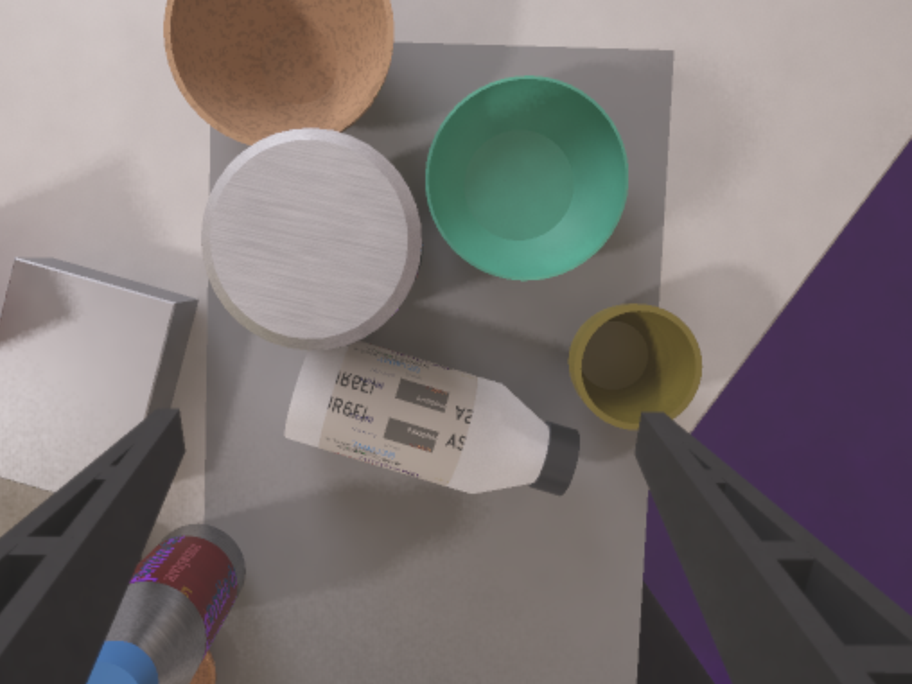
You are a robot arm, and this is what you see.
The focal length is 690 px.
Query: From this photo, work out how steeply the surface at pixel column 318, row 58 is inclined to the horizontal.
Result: 0°
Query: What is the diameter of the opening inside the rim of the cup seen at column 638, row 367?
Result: 4.7cm
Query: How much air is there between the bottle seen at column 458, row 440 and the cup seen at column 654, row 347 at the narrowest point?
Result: 1.1cm
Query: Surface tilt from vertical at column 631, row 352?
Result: 90°
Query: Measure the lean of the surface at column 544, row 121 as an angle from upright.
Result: 49°
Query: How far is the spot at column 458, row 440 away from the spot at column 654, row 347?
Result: 10.5cm
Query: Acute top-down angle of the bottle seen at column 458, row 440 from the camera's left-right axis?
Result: 17°
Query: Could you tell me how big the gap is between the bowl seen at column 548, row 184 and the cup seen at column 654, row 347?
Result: 2.2cm
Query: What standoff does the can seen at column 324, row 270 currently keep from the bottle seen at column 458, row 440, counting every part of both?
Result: 0.4cm
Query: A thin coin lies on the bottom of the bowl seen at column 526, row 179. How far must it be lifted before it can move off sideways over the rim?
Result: 2.4cm
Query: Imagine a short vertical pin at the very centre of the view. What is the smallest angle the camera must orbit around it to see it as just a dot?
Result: 7°
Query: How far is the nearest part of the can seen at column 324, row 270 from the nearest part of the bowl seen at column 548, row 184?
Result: 0.6cm
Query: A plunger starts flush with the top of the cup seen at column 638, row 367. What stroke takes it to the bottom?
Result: 3.7cm
